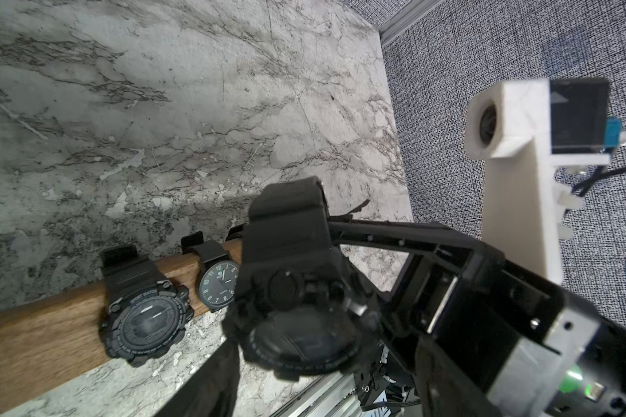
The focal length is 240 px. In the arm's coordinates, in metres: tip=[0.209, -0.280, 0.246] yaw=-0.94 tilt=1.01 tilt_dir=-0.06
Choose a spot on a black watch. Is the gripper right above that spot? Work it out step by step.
Black watch: at (150, 311)
Where the gripper would land: (323, 347)
Gap right in the picture: about -0.033 m
Gap up in the picture: about 0.003 m
Picture right, in the arm's axes = (cos(yaw), sin(yaw)) = (cos(-0.94), sin(-0.94)) = (0.590, -0.808)
Picture up, in the arm's axes = (-sin(yaw), cos(yaw)) = (0.808, 0.590)
Move = gap right * picture right + gap up * picture up = -0.033 * (0.590, -0.808) + 0.003 * (0.808, 0.590) = (-0.017, 0.028) m
New position = tip + move = (0.209, -0.280) + (-0.017, 0.028) = (0.192, -0.252) m
Distance to move = sqrt((-0.017)^2 + 0.028^2) = 0.033 m
Lined up (within 0.02 m)? 0.033 >= 0.02, so no
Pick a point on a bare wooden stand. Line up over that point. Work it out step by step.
Bare wooden stand: at (36, 345)
Where the gripper would land: (323, 347)
Gap right in the picture: about -0.082 m
Gap up in the picture: about -0.011 m
Picture right, in the arm's axes = (cos(yaw), sin(yaw)) = (cos(-0.94), sin(-0.94)) = (0.590, -0.808)
Picture up, in the arm's axes = (-sin(yaw), cos(yaw)) = (0.808, 0.590)
Move = gap right * picture right + gap up * picture up = -0.082 * (0.590, -0.808) + (-0.011) * (0.808, 0.590) = (-0.057, 0.060) m
New position = tip + move = (0.209, -0.280) + (-0.057, 0.060) = (0.152, -0.220) m
Distance to move = sqrt((-0.057)^2 + 0.060^2) = 0.083 m
Lined up to begin with (within 0.02 m)? 0.083 >= 0.02, so no
